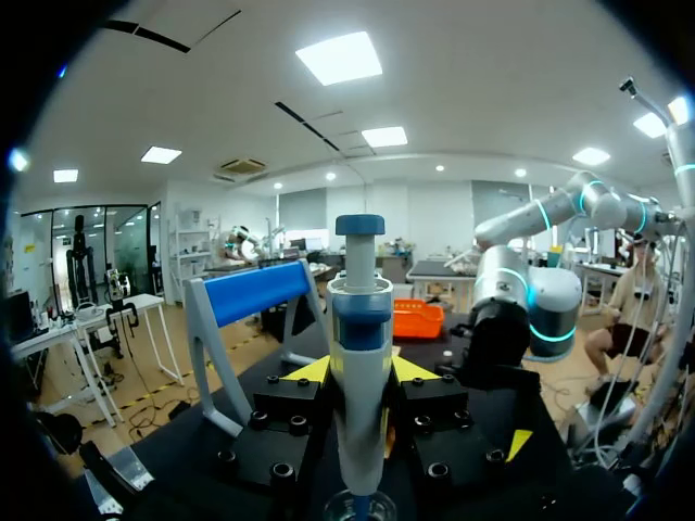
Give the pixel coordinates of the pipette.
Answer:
[359,326]

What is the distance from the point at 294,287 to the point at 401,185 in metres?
5.30

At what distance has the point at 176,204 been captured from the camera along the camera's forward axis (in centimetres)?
344.5

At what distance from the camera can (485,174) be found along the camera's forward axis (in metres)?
4.19

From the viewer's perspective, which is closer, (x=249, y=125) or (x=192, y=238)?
(x=249, y=125)

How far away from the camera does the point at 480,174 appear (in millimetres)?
4279

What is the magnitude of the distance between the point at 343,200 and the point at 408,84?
4.19 m

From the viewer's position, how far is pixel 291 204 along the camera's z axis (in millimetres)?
6194

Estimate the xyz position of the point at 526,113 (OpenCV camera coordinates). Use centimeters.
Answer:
(202.3, -189.8, 171.2)

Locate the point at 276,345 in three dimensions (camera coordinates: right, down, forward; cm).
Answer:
(-87.5, 80.5, 227.9)

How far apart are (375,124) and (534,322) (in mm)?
3116

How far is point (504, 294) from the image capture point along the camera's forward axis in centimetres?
27.7

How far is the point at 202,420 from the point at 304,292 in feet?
1.17

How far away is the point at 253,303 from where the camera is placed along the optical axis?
33.9cm

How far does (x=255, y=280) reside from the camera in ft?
1.18

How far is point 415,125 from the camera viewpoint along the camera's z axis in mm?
2642

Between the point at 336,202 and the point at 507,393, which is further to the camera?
the point at 336,202

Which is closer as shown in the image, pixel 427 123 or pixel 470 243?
pixel 427 123
